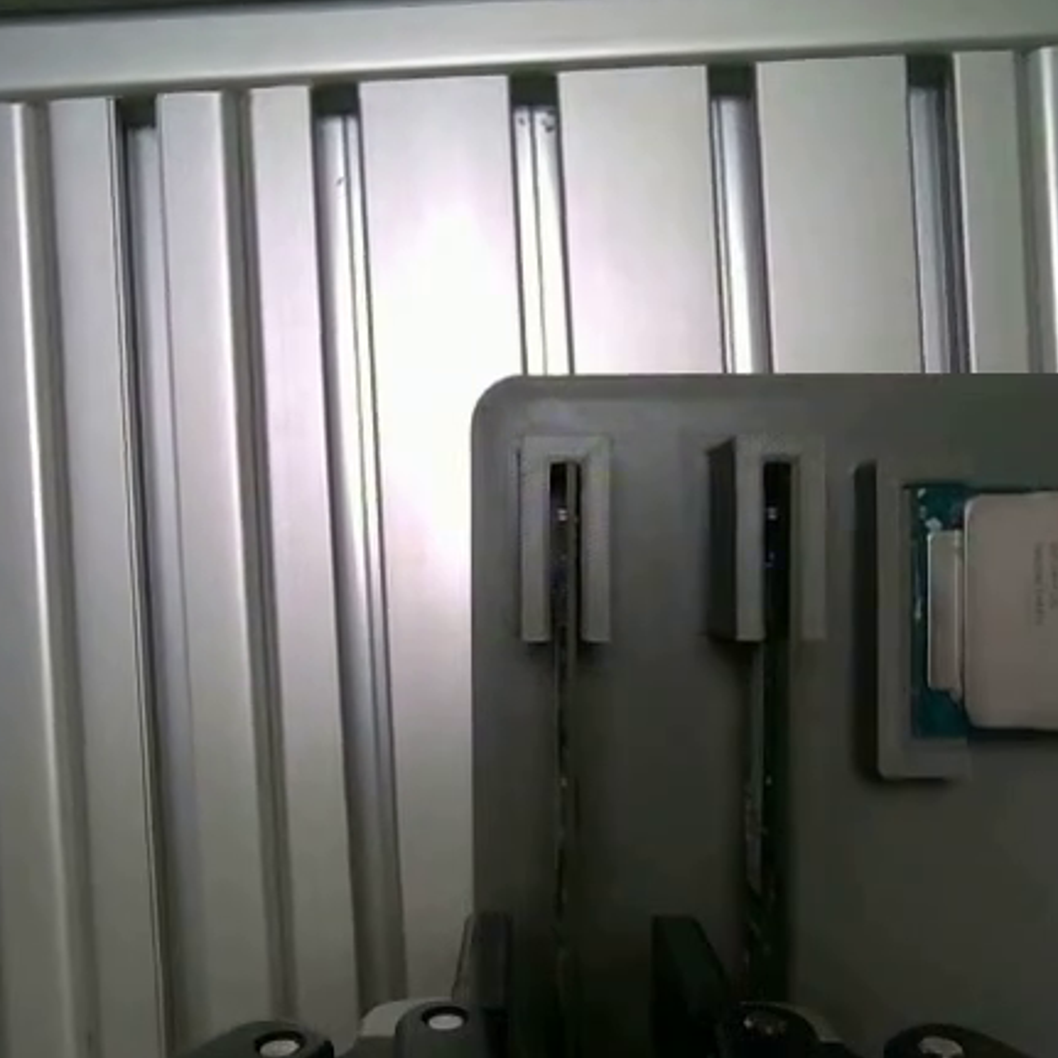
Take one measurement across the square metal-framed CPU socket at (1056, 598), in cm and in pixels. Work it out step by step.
Physical size ≈ 4.3 cm
Edge pixels: (1056, 489), (1056, 732)
Size in the image = 732 - 489 = 243 px
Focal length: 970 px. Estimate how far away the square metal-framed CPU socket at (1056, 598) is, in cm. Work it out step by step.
Distance from the camera = focal length * physical size / size in the image = 970 * 4.3 / 243 = 17.2 cm
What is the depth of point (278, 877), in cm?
19.6
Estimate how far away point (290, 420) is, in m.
0.195
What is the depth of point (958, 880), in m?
0.183
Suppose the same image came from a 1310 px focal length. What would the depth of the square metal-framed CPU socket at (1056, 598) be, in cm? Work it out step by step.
Distance from the camera = focal length * physical size / size in the image = 1310 * 4.3 / 243 = 23.2 cm
